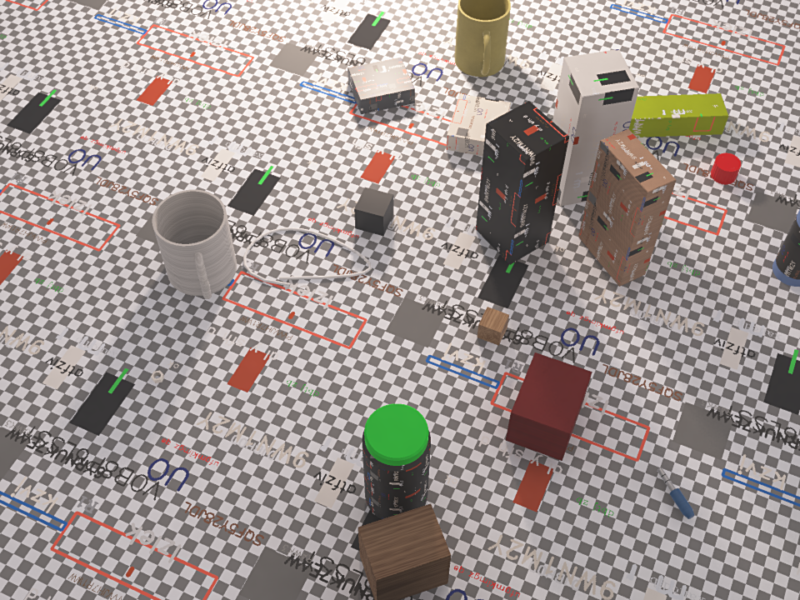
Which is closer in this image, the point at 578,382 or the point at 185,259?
the point at 578,382

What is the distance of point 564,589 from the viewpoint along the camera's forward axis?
1.078m

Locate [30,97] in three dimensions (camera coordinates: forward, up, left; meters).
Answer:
(1.503, 0.296, 0.542)

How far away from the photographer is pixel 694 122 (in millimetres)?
1443

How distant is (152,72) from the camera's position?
1.537 m

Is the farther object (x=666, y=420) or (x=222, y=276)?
(x=222, y=276)

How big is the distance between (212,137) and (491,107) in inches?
15.66

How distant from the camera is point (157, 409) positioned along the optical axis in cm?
120.1

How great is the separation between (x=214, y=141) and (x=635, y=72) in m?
0.633

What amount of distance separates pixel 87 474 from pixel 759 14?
47.91 inches

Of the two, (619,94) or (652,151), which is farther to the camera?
(652,151)

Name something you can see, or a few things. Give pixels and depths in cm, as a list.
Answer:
- box [547,406]: 113.1 cm
- block [492,326]: 123.7 cm

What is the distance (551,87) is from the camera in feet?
4.990

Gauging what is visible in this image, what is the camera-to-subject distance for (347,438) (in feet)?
3.872

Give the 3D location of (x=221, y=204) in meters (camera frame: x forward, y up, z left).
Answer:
(1.252, 0.117, 0.218)

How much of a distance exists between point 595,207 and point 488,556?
1.497 feet

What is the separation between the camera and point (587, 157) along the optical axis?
4.317ft

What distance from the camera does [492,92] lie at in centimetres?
151.3
